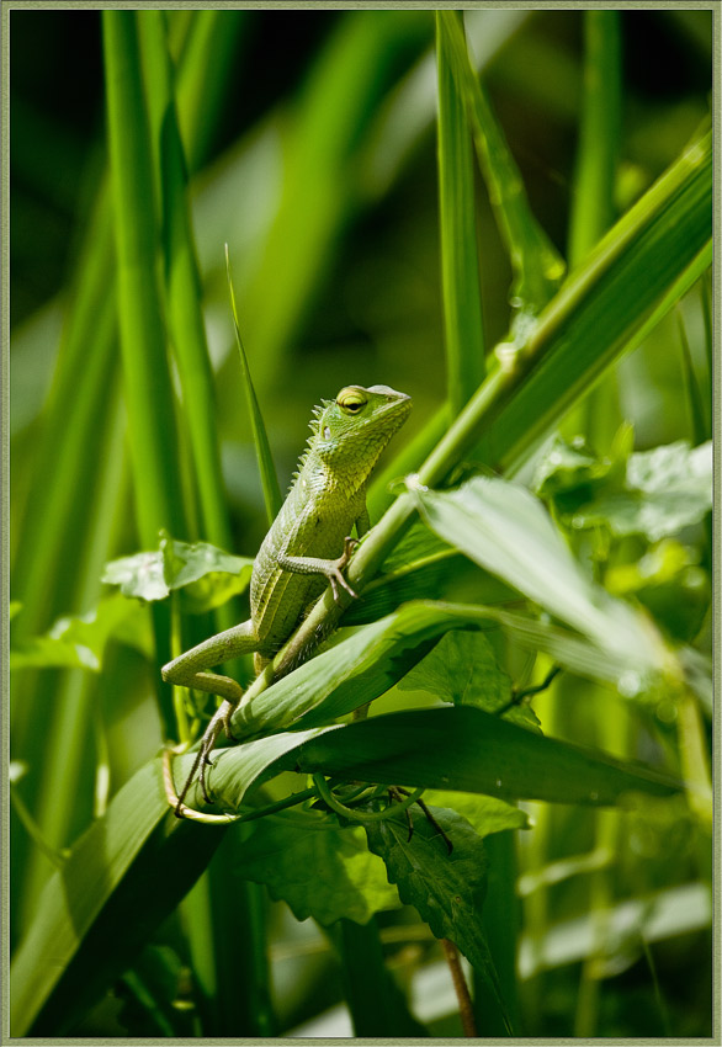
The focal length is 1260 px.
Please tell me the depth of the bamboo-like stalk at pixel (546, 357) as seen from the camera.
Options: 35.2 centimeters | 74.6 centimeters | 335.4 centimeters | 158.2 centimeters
35.2 centimeters

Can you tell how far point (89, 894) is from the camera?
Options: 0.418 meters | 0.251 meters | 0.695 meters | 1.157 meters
0.418 meters

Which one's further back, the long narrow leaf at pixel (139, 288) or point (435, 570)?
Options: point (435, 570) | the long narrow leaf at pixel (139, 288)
the long narrow leaf at pixel (139, 288)

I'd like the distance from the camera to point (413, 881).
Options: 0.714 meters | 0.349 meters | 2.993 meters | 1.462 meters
0.349 meters

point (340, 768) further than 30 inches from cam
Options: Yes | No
No

